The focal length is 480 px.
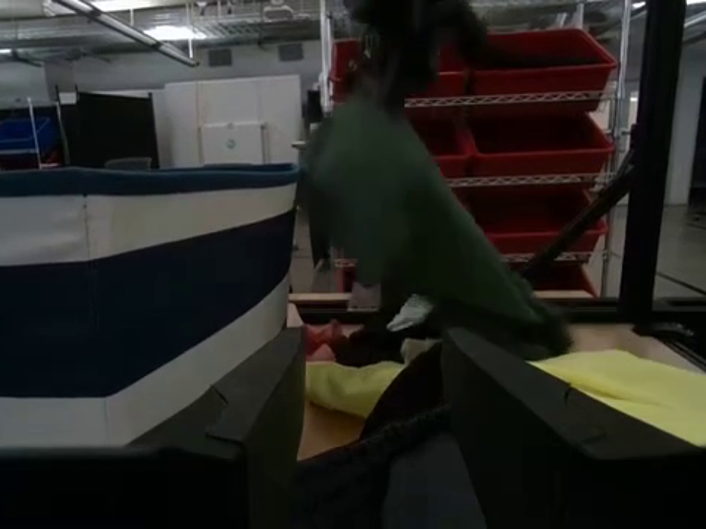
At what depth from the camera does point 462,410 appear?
3.72 inches

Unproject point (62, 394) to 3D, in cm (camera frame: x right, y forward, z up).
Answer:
(-10.3, 16.3, -4.6)

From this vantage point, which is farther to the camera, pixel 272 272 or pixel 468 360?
pixel 272 272

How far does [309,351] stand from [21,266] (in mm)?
476

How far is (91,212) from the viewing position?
0.155 meters

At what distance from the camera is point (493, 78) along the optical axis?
39.01 inches

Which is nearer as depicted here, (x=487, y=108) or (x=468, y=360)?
(x=468, y=360)

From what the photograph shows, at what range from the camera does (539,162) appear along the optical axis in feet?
3.245

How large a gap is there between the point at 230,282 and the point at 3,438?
10.3cm

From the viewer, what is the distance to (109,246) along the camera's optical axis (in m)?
0.162

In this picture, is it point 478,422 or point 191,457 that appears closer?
point 191,457

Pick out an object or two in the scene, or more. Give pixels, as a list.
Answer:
- hanging green mass (408,207)

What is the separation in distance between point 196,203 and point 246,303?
0.191 feet

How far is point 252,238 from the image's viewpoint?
23.0 cm

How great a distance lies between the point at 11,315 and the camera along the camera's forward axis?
0.157 m

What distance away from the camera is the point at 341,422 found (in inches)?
18.93

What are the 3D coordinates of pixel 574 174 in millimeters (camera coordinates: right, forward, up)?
(456, 997, 187)
